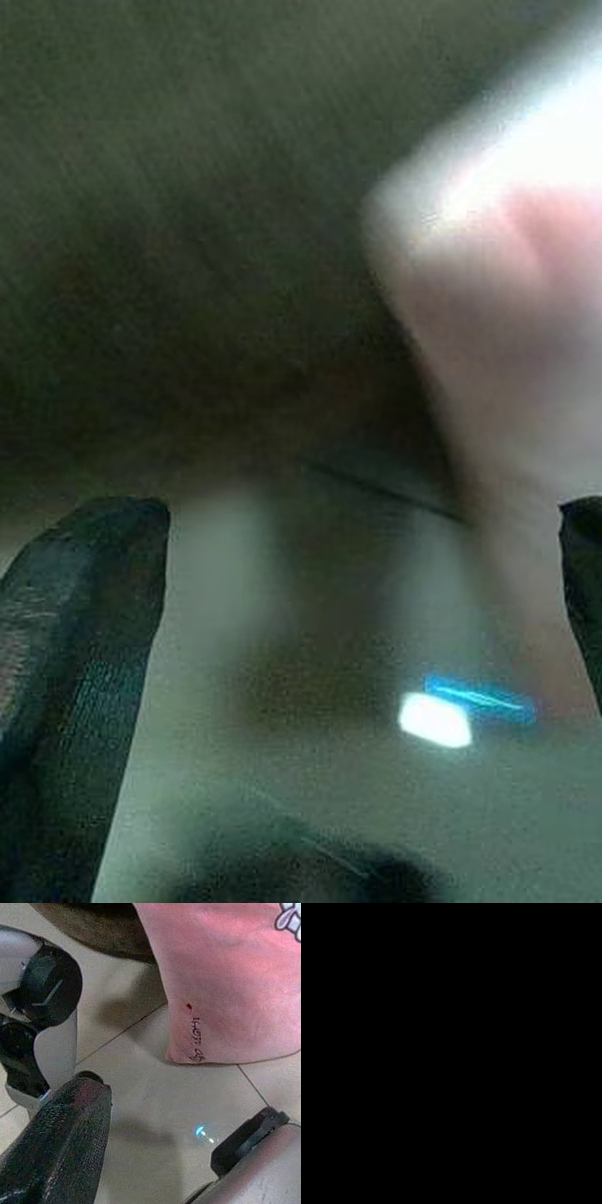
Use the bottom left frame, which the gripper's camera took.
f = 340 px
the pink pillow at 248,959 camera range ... 36.7 cm.
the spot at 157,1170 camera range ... 58.9 cm.
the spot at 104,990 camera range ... 69.8 cm.
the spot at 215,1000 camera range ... 43.2 cm.
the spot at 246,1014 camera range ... 43.4 cm.
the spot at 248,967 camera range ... 37.3 cm.
